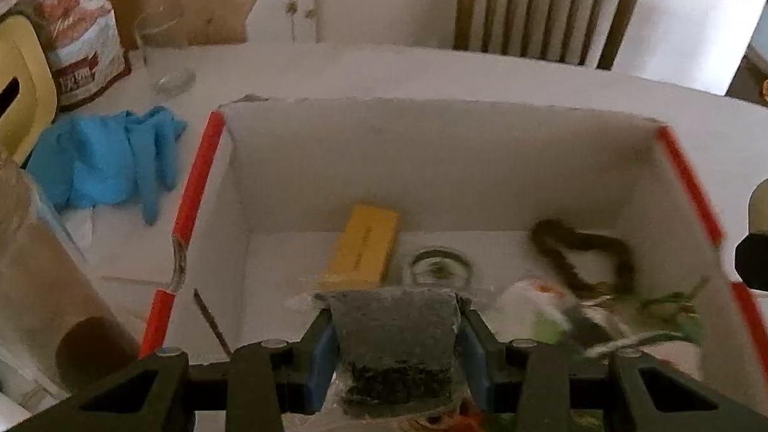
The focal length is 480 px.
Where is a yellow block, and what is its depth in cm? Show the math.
Position in the image: (358, 264)
Opposite edges: (336, 243), (388, 260)
Apparent size = sqrt((388 - 336)^2 + (260 - 243)^2) = 55 px
Real size ≈ 3.3 cm
Depth = focal length * real size / apparent size = 480 * 3.3 / 55 = 28.8 cm
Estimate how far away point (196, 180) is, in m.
0.22
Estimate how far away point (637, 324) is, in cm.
21.9
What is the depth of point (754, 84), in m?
2.11
